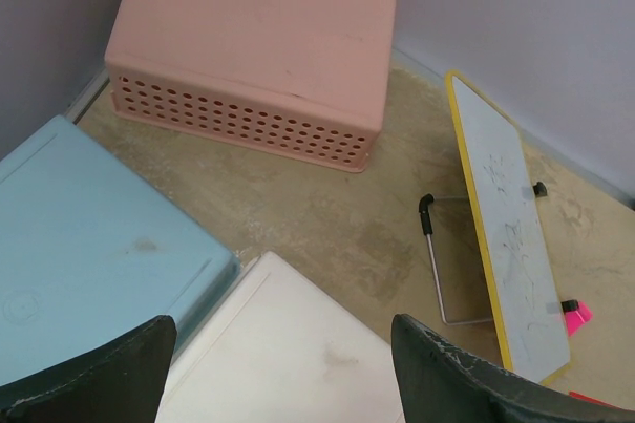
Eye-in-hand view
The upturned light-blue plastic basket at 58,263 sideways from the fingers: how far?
left by 18.2 cm
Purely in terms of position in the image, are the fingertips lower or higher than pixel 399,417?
higher
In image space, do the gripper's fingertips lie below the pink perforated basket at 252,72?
yes
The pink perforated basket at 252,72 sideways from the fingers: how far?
left by 3.9 cm
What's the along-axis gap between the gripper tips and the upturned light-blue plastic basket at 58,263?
12.6 cm
